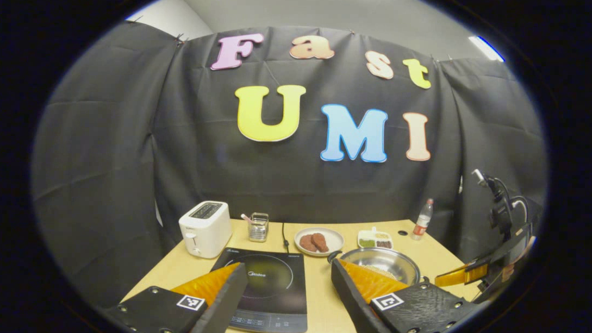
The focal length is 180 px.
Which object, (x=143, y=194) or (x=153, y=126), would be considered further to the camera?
(x=153, y=126)

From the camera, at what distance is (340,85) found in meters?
0.818

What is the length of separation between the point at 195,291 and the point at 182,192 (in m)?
0.974

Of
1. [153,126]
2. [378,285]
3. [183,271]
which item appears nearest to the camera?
[378,285]

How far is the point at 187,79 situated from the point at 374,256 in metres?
1.384

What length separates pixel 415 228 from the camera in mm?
674

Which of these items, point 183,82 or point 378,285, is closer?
point 378,285

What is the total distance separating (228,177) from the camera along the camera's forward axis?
0.857 m

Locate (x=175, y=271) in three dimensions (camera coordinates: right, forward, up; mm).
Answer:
(-415, 379, -401)

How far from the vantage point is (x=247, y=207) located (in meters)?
0.885

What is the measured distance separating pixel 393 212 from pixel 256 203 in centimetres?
82.8

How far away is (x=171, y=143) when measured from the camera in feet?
2.639

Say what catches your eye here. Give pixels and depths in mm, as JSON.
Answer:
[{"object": "cooktop", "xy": [267, 289], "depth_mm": 347}, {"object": "pot", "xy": [384, 262], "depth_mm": 486}]

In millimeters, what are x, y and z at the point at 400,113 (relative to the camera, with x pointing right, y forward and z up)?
(616, 851, 365)

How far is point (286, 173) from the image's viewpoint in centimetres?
87.3

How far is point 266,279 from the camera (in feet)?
1.270

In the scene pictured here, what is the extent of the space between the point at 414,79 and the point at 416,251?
1167 millimetres

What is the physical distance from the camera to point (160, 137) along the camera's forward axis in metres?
0.792
